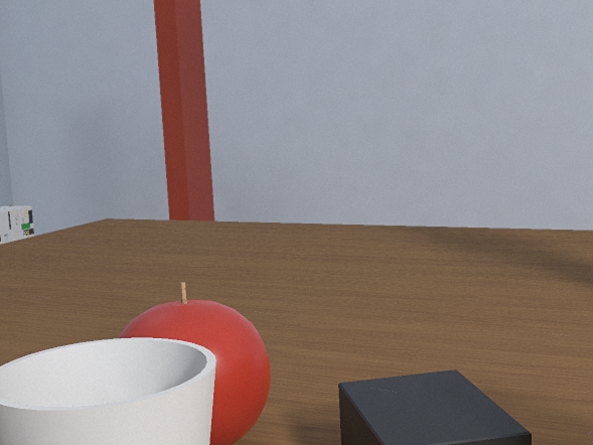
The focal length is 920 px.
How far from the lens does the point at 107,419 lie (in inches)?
10.80

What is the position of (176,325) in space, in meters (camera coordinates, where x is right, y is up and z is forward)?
(-0.054, -0.047, 0.419)

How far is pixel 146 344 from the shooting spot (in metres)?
0.343

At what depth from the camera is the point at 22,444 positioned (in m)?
0.281

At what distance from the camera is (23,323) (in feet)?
2.346

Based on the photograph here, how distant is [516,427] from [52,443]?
18.5 centimetres

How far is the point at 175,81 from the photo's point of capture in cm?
192.0

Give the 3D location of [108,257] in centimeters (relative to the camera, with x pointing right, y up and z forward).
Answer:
(-20.0, -3.7, 98.2)

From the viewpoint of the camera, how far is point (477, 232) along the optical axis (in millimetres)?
1013

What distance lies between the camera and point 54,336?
2.203 feet

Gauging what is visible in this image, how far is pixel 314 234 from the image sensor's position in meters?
1.059

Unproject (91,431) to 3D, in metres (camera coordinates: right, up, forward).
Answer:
(-0.061, -0.062, 0.274)

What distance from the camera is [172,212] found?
1976 mm
